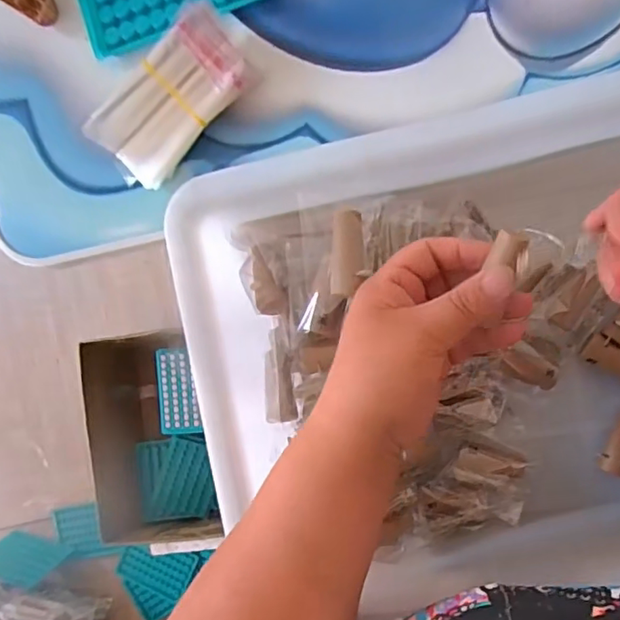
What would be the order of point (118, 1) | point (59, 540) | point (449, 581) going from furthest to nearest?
1. point (59, 540)
2. point (118, 1)
3. point (449, 581)

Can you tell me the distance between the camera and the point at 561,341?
360 mm

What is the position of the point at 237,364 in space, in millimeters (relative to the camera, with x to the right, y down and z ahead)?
(-43, 38, 356)

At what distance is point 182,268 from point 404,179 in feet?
0.49

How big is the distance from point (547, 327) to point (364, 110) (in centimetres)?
19.1

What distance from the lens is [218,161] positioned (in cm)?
39.1

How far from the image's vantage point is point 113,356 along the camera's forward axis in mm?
892

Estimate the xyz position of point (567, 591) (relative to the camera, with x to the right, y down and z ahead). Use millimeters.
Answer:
(123, 135, 225)

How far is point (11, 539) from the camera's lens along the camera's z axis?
100.9 cm

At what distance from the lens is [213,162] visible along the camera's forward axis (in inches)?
15.45

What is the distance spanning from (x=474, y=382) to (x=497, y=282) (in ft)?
0.41

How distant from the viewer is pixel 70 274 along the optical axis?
1058mm

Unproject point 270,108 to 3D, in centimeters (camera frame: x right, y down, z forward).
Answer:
(-2.1, -12.9, 38.6)

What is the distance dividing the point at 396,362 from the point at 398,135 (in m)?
0.17

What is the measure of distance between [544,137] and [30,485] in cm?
104.9

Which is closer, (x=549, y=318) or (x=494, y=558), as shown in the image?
(x=494, y=558)

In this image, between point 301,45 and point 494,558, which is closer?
point 494,558

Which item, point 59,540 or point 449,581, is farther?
point 59,540

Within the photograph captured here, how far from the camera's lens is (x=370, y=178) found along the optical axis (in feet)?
1.19

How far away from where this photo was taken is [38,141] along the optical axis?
0.44m

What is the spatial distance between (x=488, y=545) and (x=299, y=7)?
384 millimetres

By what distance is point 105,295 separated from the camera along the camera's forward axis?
1.06 meters

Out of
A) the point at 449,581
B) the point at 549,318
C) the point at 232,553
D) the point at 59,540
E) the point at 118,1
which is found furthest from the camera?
the point at 59,540
